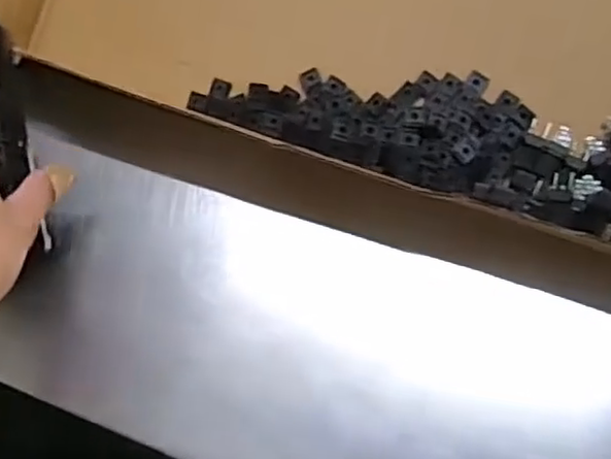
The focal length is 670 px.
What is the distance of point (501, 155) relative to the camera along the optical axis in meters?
0.43

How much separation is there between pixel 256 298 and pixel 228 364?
0.05m

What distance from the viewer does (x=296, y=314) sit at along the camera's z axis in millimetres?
431

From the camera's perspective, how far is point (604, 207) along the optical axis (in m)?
0.41

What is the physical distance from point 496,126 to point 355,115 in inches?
3.55

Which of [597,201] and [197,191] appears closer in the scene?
[597,201]

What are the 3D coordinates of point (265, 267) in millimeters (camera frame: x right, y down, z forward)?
(-26, 26, 444)

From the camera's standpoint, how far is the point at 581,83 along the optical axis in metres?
0.53

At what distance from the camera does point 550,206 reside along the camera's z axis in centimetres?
40.8

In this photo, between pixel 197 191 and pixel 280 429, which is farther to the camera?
pixel 197 191

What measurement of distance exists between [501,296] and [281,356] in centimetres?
14.5

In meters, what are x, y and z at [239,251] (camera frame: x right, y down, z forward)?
(-0.043, 0.016, 0.445)

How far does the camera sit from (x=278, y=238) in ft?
1.47

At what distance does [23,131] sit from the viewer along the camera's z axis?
1.424 ft

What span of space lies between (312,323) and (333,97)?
149 mm

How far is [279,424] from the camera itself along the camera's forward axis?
0.41 m

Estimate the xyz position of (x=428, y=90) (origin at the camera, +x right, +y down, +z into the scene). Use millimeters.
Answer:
(80, -88, 444)

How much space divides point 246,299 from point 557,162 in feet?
0.71

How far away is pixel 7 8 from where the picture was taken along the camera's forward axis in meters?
0.46

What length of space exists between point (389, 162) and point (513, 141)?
0.259ft
